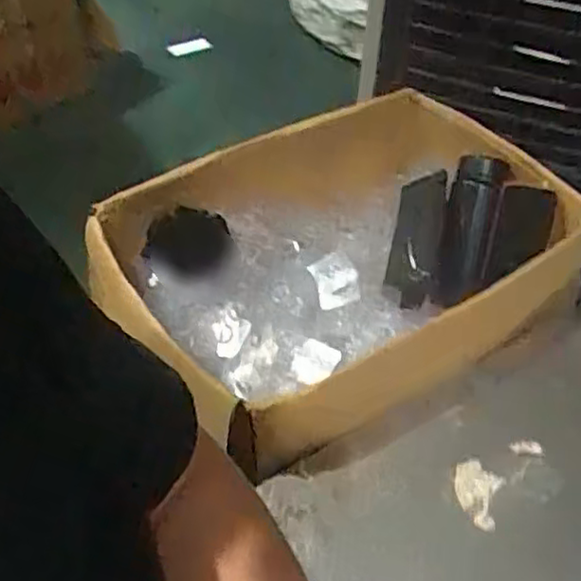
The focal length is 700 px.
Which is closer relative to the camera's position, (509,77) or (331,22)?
(509,77)

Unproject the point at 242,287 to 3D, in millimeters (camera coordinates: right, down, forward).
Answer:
(-63, -4, 923)

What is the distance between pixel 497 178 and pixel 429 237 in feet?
0.482

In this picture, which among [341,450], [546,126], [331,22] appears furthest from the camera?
[331,22]

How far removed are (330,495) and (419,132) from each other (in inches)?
22.68

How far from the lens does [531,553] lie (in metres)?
0.672

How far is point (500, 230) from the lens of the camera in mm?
982

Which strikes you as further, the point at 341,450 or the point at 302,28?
the point at 302,28

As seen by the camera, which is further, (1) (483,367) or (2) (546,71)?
(2) (546,71)

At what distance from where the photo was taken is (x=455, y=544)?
680mm

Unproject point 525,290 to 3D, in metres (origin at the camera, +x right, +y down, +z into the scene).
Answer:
(0.276, 0.000, 0.805)

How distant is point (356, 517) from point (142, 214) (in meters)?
0.456

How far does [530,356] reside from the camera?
2.910 feet

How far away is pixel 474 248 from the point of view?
1.017m

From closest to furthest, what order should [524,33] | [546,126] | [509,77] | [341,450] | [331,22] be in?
[341,450] < [524,33] < [509,77] < [546,126] < [331,22]

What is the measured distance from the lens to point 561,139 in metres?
1.257

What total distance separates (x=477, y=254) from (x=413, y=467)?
1.318 feet

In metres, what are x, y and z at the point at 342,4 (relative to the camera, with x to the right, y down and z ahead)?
(0.163, -0.897, 2.147)

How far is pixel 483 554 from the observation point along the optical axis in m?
0.672

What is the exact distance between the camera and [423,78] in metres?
1.241

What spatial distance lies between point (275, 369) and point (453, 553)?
1.033 feet

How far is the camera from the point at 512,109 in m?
1.221

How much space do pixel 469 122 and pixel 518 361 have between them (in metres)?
0.353
